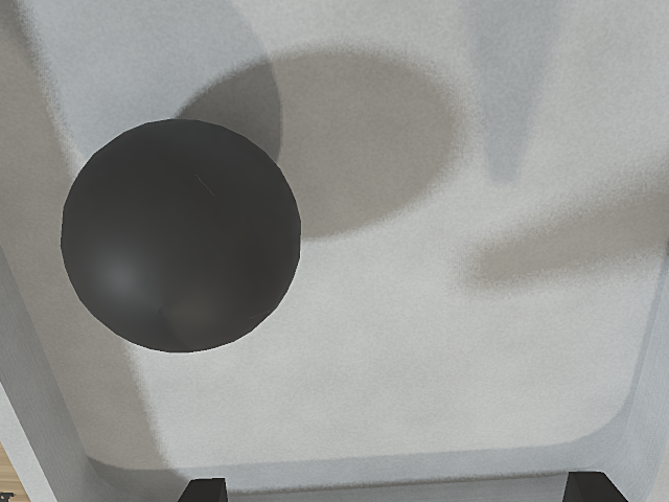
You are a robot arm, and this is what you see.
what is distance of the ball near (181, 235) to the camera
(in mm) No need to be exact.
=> approximately 113mm
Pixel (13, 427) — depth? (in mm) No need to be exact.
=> approximately 166mm
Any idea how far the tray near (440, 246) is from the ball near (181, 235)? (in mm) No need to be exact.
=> approximately 69mm
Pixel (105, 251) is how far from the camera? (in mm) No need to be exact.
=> approximately 115mm
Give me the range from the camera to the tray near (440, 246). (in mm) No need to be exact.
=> approximately 163mm
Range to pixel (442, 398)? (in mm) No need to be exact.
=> approximately 192mm
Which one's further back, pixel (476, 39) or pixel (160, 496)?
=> pixel (160, 496)
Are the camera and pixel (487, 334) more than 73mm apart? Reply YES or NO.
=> YES
